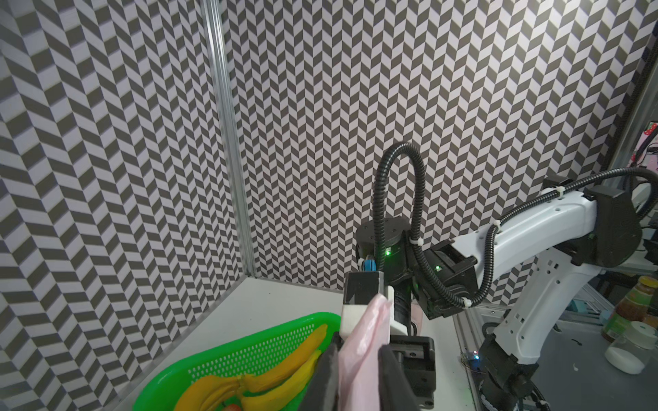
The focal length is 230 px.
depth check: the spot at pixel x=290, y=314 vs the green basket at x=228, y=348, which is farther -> The spot at pixel x=290, y=314, I'd say.
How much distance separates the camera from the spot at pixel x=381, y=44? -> About 545 millimeters.
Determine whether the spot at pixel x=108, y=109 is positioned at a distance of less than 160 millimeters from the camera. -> no
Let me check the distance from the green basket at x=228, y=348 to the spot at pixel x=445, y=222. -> I'd say 606 millimeters.
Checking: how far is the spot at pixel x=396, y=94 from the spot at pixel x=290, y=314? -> I'd say 620 millimeters.
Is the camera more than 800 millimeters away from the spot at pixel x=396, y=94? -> no
